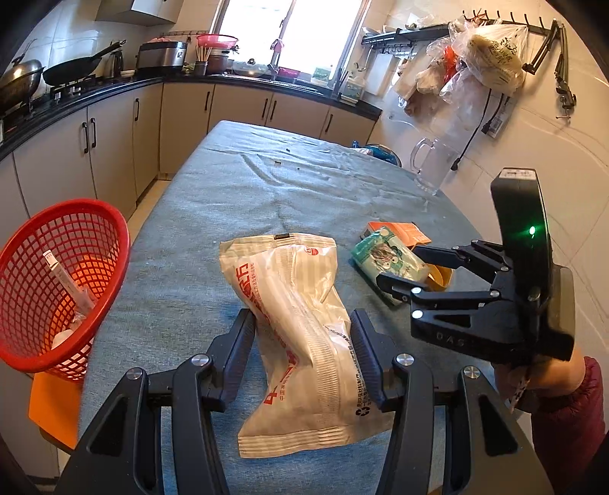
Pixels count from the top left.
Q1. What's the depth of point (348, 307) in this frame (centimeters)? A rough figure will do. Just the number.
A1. 20

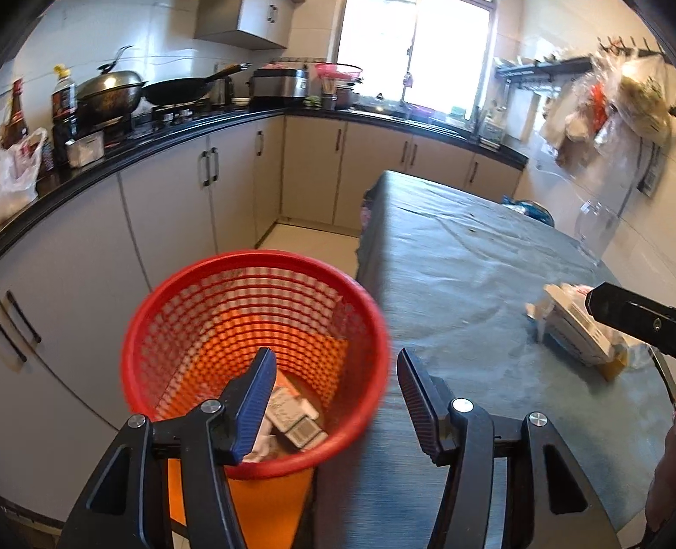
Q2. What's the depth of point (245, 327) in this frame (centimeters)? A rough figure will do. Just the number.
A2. 29

